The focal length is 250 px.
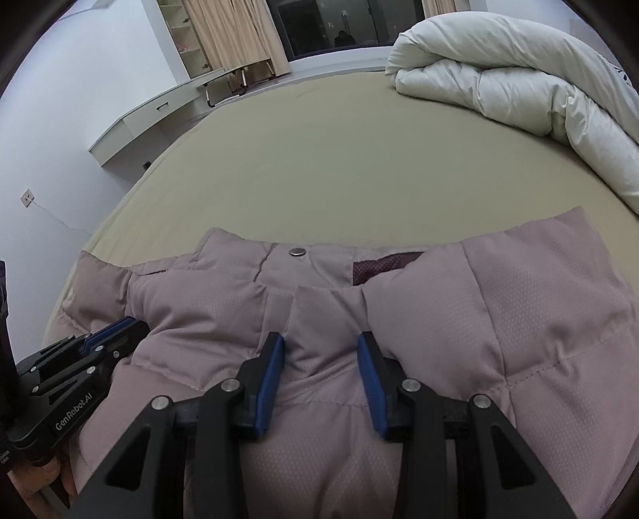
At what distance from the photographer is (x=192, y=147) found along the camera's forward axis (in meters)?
0.634

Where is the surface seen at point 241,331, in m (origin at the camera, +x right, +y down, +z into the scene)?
(-0.045, 0.031, 0.133)

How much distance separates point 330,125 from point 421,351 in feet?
1.566

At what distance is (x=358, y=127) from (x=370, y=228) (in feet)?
0.954

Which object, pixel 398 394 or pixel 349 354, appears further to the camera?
pixel 349 354

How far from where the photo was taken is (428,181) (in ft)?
0.829

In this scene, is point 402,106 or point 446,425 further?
point 402,106

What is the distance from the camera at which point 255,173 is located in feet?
1.218

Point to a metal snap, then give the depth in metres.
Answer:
[297, 251], 0.172 metres

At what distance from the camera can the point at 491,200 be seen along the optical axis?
0.215 m

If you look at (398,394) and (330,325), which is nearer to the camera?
(398,394)

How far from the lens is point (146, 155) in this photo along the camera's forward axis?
60.75 inches

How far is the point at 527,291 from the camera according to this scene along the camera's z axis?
0.085 meters

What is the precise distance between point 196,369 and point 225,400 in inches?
2.86

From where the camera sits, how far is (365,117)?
42.6 centimetres

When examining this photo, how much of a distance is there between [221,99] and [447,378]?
2675 millimetres

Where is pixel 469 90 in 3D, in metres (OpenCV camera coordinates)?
(0.313, -0.390, 0.335)

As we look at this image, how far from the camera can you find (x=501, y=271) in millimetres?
97
